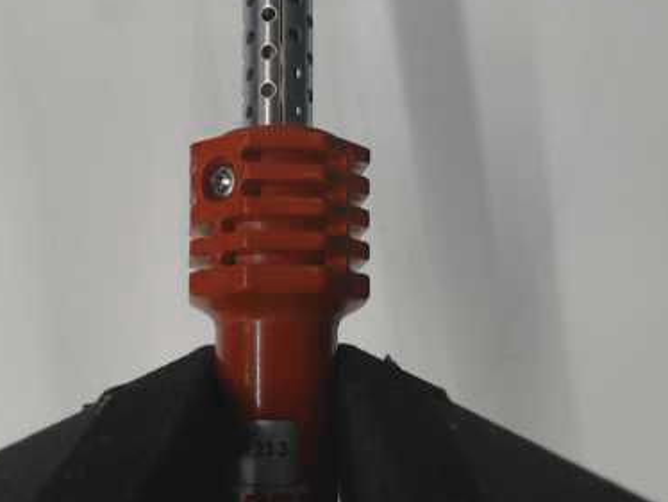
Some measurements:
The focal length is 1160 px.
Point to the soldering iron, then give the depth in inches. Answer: 275,485, 5.6 in
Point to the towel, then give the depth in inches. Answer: I don't see any towel in this image.
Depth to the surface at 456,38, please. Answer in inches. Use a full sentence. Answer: Looking through the camera, the surface at 456,38 is about 8.3 in away.
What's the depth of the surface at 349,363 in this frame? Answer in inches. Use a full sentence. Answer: The image puts the surface at 349,363 at a depth of 5.7 in.
